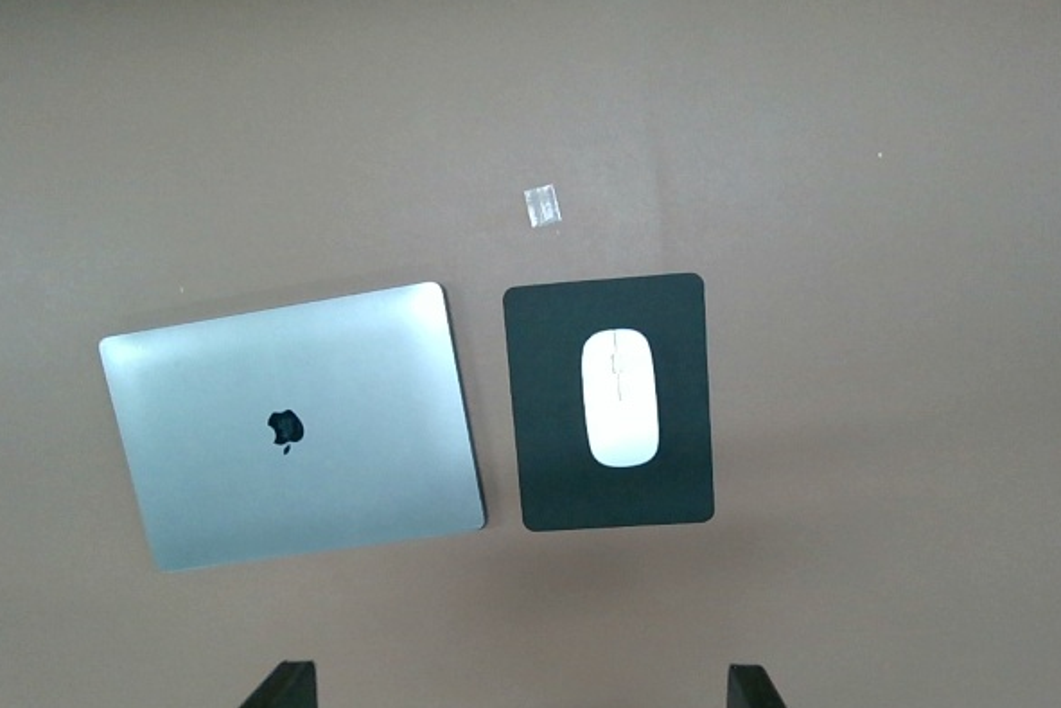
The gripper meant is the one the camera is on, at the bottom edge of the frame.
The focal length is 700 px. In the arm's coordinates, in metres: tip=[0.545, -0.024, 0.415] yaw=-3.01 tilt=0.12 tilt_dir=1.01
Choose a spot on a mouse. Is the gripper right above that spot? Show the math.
Mouse: pixel (620, 392)
Spot straight below the gripper: (594, 401)
Error right in the image ≈ 0.021 m
Error up in the image ≈ 0.007 m
Image right, in the arm's axes = (cos(yaw), sin(yaw)) = (cos(-3.01), sin(-3.01)) = (-0.991, -0.131)
Image up, in the arm's axes = (-sin(yaw), cos(yaw)) = (0.131, -0.991)
Move = error right × image right + error up × image up = 0.021 × (-0.991, -0.131) + 0.007 × (0.131, -0.991) = (-0.020, -0.010) m
Target = tip + move = (0.545, -0.024) + (-0.020, -0.010) = (0.525, -0.034) m
Distance to move = √((-0.020)² + (-0.010)²) = 0.022 m
Lined up (within 0.02 m)? 0.022 ≥ 0.02, so no
